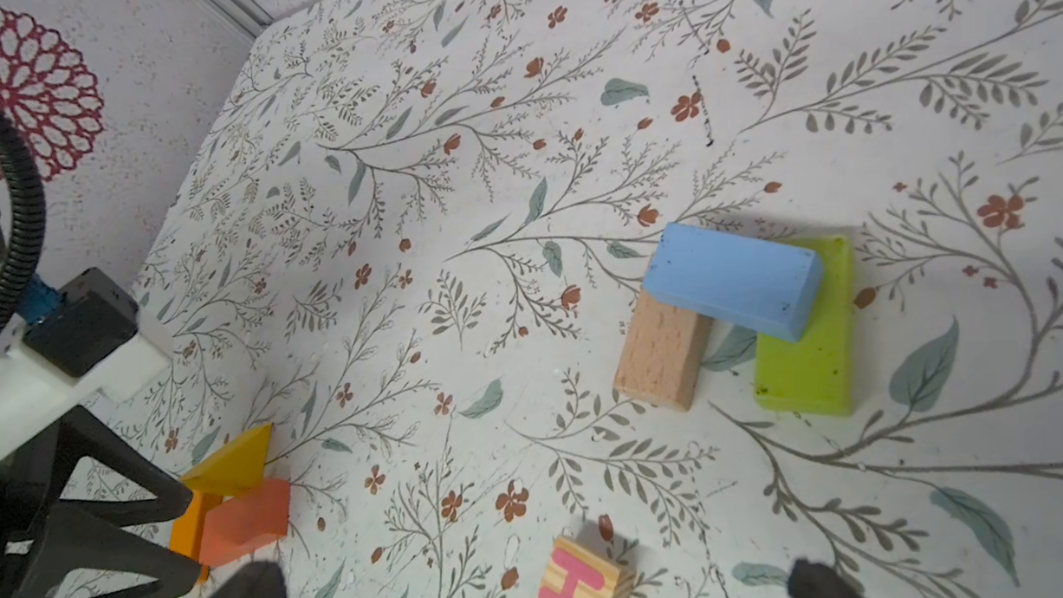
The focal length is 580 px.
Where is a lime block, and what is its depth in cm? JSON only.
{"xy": [811, 346], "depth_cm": 20.4}
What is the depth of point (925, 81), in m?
0.237
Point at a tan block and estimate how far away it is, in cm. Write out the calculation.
Location: (662, 350)
Endpoints: (625, 341), (700, 362)
Apparent span = √((700 − 625)² + (362 − 341)²) = 78 px
Real span ≈ 3.1 cm
Depth = focal length × real span / apparent span = 580 × 3.1 / 78 = 23.1 cm
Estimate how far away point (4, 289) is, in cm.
21.0
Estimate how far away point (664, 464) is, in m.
0.232
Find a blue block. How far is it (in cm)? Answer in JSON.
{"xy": [733, 282], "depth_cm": 21.4}
